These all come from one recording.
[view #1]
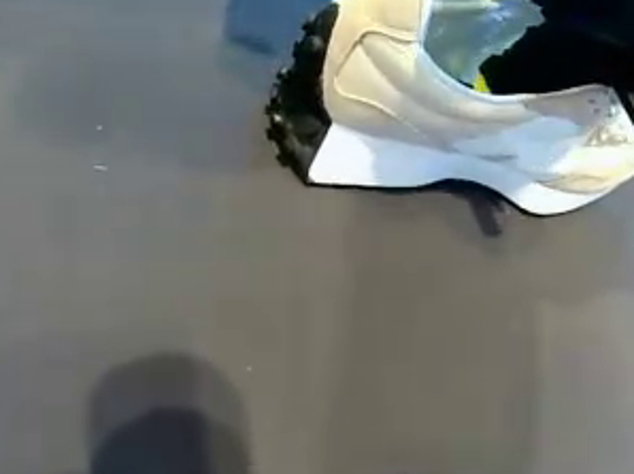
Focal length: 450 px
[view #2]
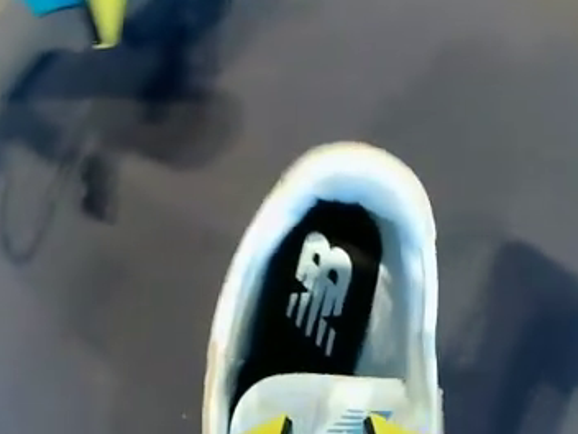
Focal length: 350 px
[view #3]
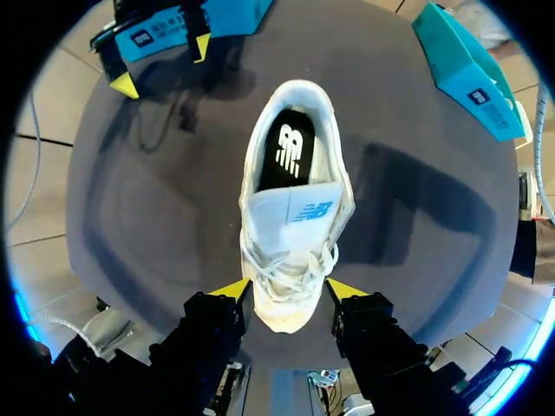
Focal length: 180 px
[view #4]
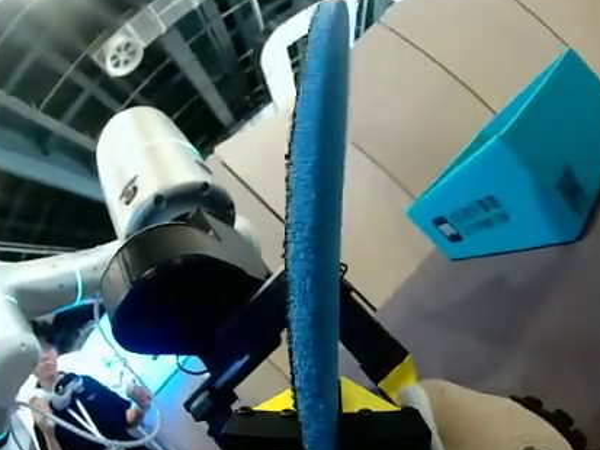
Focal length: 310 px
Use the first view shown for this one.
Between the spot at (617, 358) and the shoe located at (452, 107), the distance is 21.5 centimetres.
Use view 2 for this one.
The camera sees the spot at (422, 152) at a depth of 23.0 centimetres.
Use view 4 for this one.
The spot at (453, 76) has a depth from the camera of 162.5 centimetres.
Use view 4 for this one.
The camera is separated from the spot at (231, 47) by 465.9 centimetres.
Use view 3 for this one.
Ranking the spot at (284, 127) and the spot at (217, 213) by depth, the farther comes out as the spot at (217, 213).
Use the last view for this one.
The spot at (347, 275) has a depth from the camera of 159.8 centimetres.
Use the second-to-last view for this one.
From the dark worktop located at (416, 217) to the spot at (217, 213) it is 31.4 centimetres.
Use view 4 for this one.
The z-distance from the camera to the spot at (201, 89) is 500.5 centimetres.
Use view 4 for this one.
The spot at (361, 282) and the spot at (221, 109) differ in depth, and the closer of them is the spot at (361, 282).
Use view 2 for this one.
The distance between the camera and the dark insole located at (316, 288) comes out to 17.1 centimetres.
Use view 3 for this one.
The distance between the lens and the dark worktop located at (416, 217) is 25.2 centimetres.
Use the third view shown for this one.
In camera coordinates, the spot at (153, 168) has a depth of 23.6 centimetres.
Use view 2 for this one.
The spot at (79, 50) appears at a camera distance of 29.1 centimetres.
